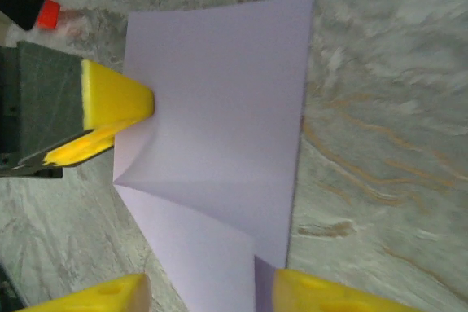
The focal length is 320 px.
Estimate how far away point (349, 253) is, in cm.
12.4
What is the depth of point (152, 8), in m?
0.235
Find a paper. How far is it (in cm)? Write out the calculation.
Position in the image: (204, 170)
Edges: (189, 310), (221, 7)
Apparent span = sqrt((221 - 189)^2 + (310 - 7)^2) = 305 px
Actual span ≈ 17.6 cm
Distance = focal length * actual span / apparent span = 320 * 17.6 / 305 = 18.5 cm
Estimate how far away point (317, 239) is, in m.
0.134
